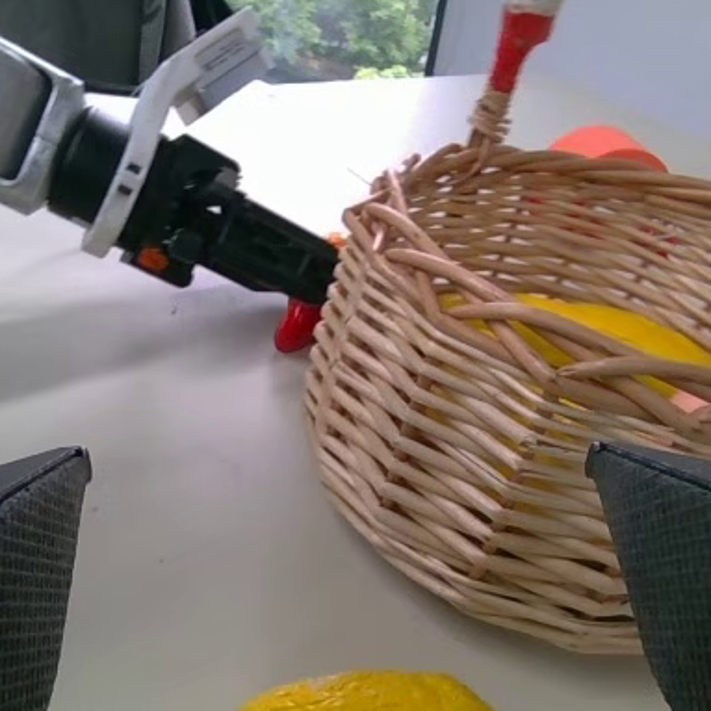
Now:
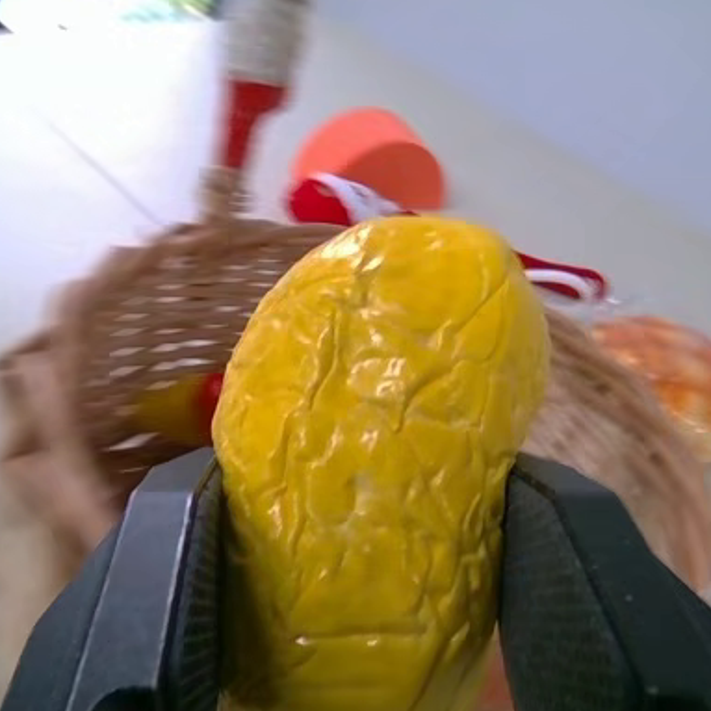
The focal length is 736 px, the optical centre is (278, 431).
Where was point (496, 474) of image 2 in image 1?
moved
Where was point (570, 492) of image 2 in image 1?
on the gripper
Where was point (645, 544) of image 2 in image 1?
on the gripper
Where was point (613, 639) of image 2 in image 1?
on the gripper
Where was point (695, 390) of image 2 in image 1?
out of view
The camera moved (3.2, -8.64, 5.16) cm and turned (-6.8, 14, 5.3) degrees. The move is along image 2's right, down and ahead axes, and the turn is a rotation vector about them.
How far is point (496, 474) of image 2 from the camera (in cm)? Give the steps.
In image 1: it moved, so can't triangulate
Depth ≈ 8.6 cm
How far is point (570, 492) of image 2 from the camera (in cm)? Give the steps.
In image 1: it moves with the camera, so can't triangulate
Depth ≈ 7.8 cm
